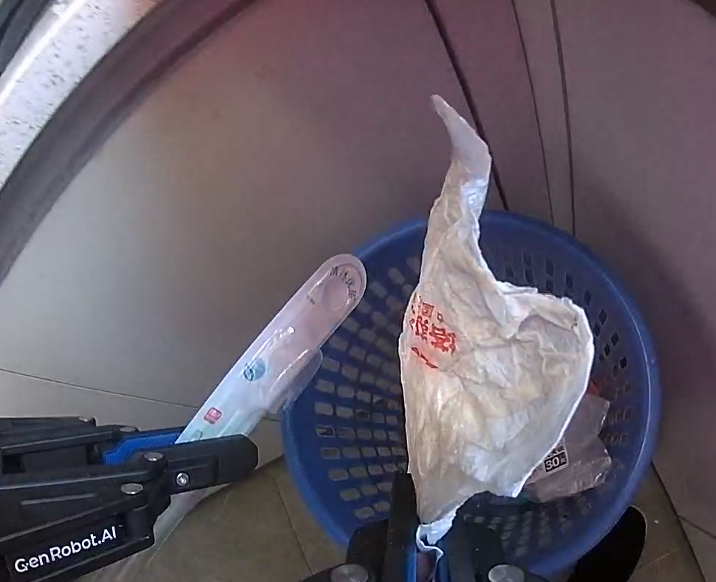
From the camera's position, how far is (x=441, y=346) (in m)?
0.091

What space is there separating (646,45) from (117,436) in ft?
0.883

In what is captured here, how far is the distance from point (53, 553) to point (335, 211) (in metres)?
0.299

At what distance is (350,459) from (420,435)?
29.1 centimetres

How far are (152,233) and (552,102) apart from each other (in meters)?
0.284

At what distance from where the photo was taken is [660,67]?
0.472 feet

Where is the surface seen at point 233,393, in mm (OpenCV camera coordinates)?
(-48, 38, 167)

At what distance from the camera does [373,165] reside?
321 mm

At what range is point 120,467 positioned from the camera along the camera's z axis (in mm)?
119

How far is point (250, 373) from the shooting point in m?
0.169

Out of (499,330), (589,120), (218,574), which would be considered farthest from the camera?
(218,574)

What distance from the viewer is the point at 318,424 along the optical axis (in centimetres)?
33.8

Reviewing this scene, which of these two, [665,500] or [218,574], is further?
[218,574]

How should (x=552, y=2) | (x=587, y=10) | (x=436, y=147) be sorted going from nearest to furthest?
(x=587, y=10)
(x=552, y=2)
(x=436, y=147)

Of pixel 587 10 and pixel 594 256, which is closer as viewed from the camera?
pixel 587 10

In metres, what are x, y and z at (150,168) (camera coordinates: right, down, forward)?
(-0.124, -0.075, 0.245)

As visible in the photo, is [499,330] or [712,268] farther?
[712,268]

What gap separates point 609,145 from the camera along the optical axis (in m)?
0.234

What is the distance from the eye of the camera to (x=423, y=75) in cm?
26.7

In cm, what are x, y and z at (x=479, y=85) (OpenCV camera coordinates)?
(7.8, -14.5, 28.6)

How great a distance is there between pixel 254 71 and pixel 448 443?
218mm

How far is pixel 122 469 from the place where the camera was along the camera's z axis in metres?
0.118

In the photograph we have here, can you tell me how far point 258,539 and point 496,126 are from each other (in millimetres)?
837
